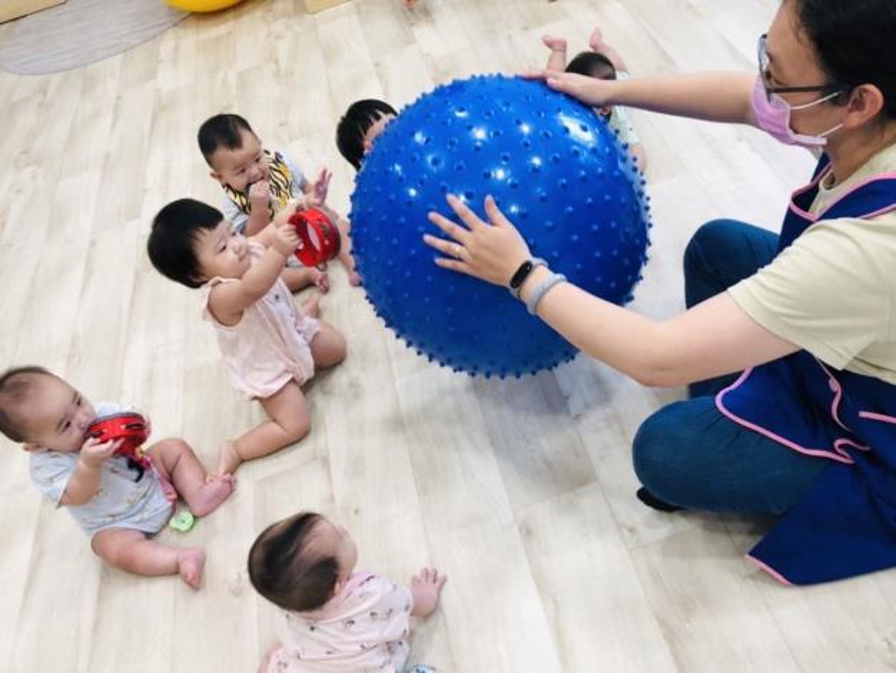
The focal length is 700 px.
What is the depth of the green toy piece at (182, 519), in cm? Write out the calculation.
Opposite edges: (187, 507), (172, 530)
Real size ≈ 6.6 cm
Size in pixels = √((187 - 172)² + (530 - 507)²) = 27 px
Depth = focal length · real size / size in pixels = 700 · 6.6 / 27 = 171.1 cm
